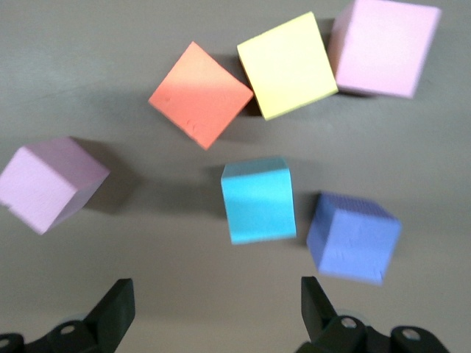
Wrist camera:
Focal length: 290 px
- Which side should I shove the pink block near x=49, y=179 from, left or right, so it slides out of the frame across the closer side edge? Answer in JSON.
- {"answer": "right"}
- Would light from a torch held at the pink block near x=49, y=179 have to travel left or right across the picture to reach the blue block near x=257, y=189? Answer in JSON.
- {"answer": "right"}
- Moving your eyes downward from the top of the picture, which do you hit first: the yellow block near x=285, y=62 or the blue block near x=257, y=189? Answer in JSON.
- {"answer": "the yellow block"}
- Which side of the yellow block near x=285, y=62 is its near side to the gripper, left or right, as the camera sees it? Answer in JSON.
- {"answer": "left"}
